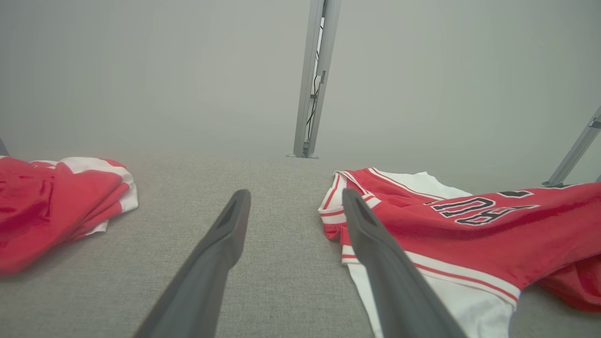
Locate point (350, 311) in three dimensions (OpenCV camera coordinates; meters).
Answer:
(0.040, 0.110, 0.189)

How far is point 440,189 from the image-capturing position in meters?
0.38

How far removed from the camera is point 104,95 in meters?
0.63

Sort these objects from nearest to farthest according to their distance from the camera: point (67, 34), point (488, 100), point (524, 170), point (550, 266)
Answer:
point (550, 266) → point (67, 34) → point (488, 100) → point (524, 170)

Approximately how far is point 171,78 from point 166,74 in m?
0.01

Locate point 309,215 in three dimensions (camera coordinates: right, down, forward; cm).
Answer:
(1.0, 4.5, 28.6)

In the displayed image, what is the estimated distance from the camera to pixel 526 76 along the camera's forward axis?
0.67 meters

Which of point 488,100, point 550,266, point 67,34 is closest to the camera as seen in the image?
point 550,266

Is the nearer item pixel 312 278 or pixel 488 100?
pixel 312 278

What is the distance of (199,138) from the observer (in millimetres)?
714

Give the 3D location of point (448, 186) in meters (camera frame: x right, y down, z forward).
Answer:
(0.272, 0.014, 0.423)

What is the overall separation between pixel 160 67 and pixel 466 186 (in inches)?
30.54

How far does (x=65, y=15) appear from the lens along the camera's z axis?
0.52m

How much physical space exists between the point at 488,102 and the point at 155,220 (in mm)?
928

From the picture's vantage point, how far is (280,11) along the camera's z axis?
1.845 ft

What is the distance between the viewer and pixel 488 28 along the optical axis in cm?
60.6

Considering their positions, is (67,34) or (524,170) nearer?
(67,34)

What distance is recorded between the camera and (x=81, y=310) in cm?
16.3

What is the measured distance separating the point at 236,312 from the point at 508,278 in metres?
0.24

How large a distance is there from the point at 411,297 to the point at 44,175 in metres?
0.35

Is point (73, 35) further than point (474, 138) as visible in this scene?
No

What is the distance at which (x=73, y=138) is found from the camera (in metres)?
0.68

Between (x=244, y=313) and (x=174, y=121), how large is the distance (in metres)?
0.66
